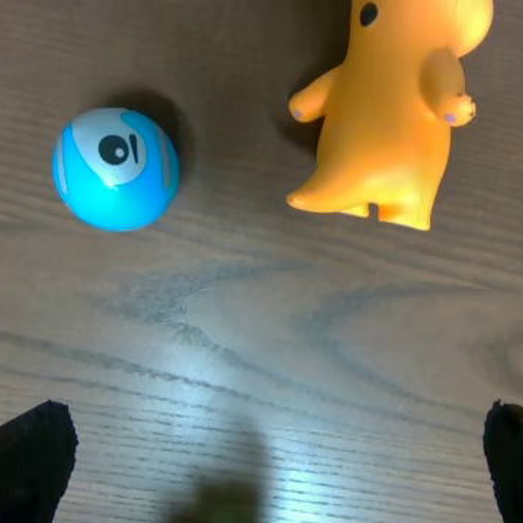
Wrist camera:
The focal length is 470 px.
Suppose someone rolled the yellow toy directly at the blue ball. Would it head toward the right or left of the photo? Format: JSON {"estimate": "left"}
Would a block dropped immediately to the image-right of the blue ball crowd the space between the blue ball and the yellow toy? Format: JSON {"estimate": "yes"}
